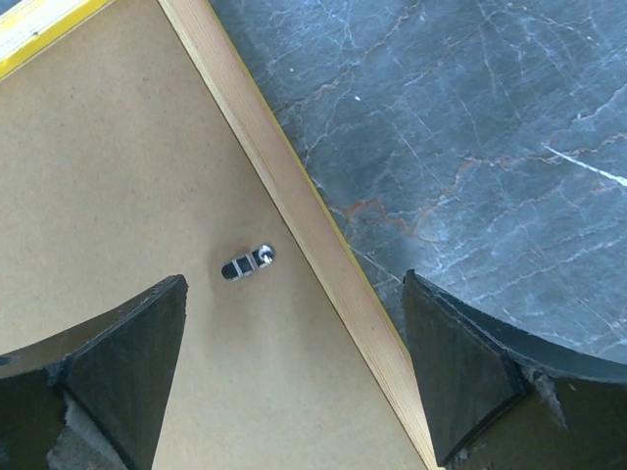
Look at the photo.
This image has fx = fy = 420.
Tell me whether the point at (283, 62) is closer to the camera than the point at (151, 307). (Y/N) N
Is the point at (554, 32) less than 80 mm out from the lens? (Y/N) N
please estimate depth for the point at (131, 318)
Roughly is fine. 99 mm
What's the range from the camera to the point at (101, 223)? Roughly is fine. 177 mm
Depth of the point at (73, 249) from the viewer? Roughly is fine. 178 mm
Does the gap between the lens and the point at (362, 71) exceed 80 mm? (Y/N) Y
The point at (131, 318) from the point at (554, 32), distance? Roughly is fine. 180 mm
